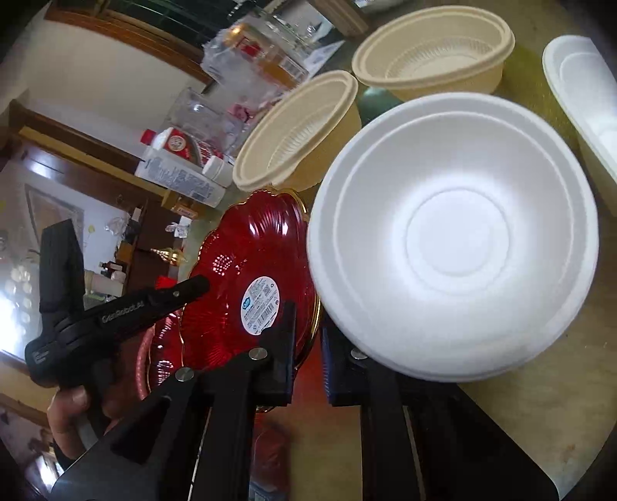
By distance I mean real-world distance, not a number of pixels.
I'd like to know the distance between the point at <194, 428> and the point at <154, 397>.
1.7 centimetres
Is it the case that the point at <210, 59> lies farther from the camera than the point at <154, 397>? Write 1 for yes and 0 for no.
1
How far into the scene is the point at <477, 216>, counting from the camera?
10.0 centimetres
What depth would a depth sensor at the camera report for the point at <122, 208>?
127.8 centimetres
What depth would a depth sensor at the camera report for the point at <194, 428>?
5.3 centimetres
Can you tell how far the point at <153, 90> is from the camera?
107.1 centimetres
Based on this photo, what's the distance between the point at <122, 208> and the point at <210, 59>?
148.0 centimetres
